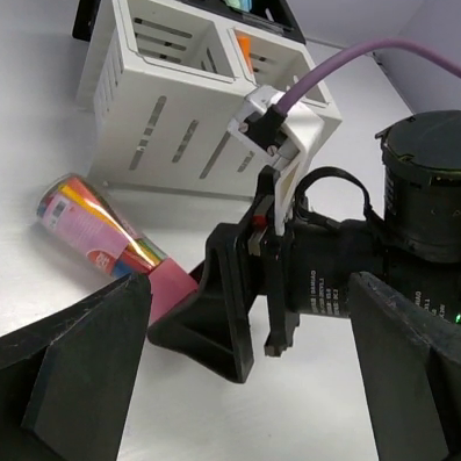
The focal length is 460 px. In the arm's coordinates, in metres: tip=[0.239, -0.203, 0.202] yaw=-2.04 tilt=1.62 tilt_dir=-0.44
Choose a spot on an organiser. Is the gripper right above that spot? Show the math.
Organiser: at (167, 78)
Where the gripper would land: (107, 445)
Error right in the picture ≈ -0.036 m (measured parallel to the ground, though from here the point appears right of the landing spot)
Error up in the picture ≈ 0.190 m
Picture right, in the arm's axes = (cos(yaw), sin(yaw)) = (cos(-2.04), sin(-2.04)) = (-0.452, -0.892)
Picture up, in the arm's axes = (-sin(yaw), cos(yaw)) = (0.892, -0.452)
Move = error right · picture right + error up · picture up = -0.036 · (-0.452, -0.892) + 0.190 · (0.892, -0.452) = (0.186, -0.054) m
Goal = tip + move = (0.239, -0.203) + (0.186, -0.054) = (0.425, -0.257) m
Distance to move = √(0.186² + (-0.054)²) = 0.194 m
Lined up (within 0.02 m)? 0.194 ≥ 0.02, so no
